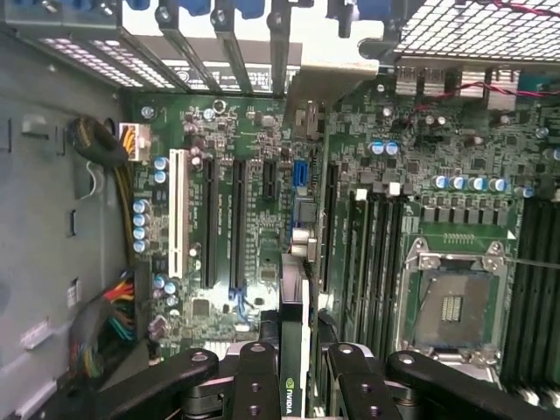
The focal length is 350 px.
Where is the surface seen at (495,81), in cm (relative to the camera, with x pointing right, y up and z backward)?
(12.9, 7.9, -20.2)

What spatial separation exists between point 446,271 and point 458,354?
0.064m

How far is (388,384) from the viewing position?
0.094 metres

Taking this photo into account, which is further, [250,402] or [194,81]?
[194,81]

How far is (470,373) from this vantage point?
24.7 centimetres

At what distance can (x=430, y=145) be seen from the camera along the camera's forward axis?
0.235 m

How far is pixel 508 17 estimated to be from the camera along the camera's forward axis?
14.2 cm

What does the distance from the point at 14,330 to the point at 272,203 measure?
154 mm

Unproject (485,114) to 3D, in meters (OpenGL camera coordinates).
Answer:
(0.141, 0.068, -0.233)

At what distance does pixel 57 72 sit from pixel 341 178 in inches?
6.74

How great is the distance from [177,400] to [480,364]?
0.246m

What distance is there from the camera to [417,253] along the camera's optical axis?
0.243 meters

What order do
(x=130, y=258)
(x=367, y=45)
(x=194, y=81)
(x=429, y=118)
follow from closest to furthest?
(x=367, y=45)
(x=194, y=81)
(x=429, y=118)
(x=130, y=258)

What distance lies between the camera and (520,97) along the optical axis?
9.09 inches

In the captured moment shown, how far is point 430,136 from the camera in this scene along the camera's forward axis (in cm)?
22.4

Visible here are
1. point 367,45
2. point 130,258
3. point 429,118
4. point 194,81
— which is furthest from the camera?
point 130,258

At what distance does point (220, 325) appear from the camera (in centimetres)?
25.0

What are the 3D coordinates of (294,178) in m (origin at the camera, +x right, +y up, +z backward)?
(0.010, 0.024, -0.232)

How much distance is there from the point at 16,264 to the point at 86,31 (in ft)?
0.327

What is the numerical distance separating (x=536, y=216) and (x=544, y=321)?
0.079 metres

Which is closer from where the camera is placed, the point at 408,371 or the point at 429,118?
the point at 408,371

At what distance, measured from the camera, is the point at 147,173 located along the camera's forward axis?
235 mm
